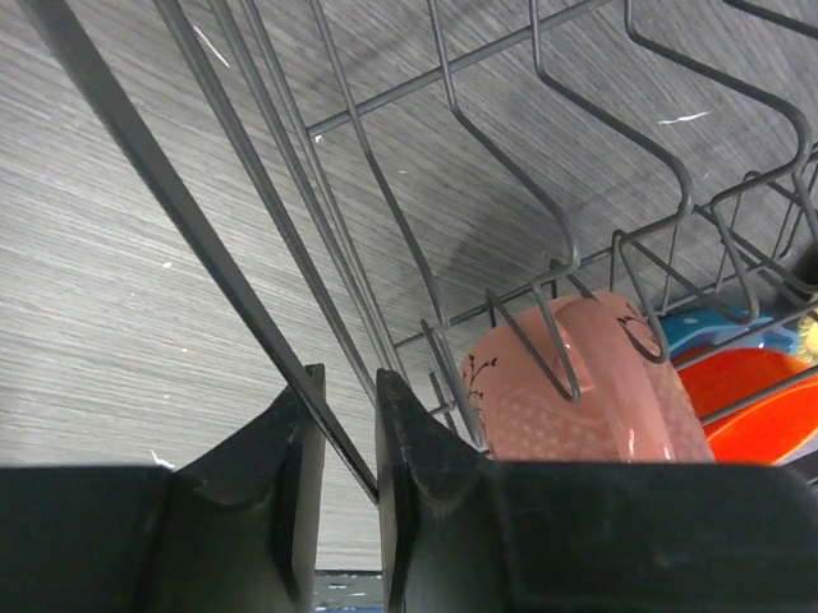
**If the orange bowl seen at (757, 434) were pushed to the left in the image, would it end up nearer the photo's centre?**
yes

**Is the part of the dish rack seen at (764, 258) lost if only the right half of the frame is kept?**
no

